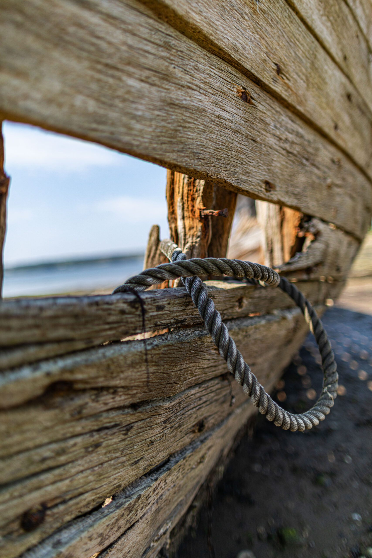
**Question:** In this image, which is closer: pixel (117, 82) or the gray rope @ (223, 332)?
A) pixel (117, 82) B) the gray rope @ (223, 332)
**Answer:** A)

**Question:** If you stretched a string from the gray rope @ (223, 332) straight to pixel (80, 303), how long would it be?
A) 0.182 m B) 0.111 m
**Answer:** A)

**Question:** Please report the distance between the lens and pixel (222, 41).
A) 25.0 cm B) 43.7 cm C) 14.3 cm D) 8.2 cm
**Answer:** B)

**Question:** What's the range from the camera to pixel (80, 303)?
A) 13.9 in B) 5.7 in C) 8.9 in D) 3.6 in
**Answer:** A)

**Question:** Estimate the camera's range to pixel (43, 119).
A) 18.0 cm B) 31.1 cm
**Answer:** B)

